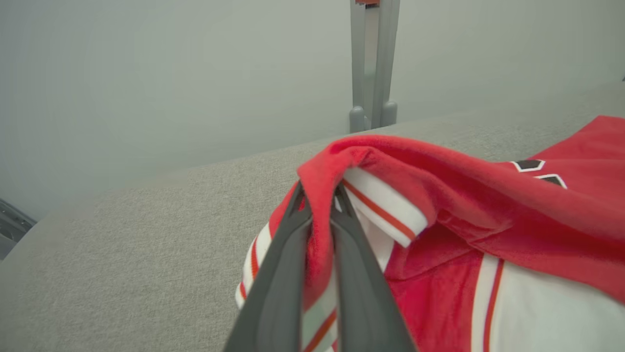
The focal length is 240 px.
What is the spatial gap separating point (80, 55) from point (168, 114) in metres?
0.178

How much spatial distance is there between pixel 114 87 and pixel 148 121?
91 millimetres

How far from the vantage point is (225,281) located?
19.8cm

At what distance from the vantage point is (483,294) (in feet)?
0.505

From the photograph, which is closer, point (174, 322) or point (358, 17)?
point (174, 322)

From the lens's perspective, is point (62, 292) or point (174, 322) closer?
point (174, 322)

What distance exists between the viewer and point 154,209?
0.275 metres

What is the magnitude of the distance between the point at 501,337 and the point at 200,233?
0.822ft

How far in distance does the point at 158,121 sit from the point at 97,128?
137 mm

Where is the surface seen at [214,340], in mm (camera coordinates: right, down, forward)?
(-70, 124, 168)

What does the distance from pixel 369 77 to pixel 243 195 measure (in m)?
0.446

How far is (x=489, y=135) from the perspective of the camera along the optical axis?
0.984ft

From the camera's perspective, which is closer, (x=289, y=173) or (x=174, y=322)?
(x=174, y=322)

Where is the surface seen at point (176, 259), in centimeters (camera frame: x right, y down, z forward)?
(-12.7, 8.5, 22.0)

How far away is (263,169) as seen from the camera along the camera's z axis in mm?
307

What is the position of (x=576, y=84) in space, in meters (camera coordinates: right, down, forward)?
(0.830, -0.262, 0.698)

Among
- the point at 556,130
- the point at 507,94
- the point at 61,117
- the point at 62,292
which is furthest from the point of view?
the point at 507,94

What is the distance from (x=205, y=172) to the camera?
1.055ft

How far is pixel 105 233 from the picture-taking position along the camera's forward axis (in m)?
0.257

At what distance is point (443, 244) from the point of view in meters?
0.173

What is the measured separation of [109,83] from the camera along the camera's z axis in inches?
18.35

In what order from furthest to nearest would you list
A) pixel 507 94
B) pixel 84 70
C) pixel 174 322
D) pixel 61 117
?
pixel 507 94 → pixel 61 117 → pixel 84 70 → pixel 174 322

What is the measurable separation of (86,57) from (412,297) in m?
0.635
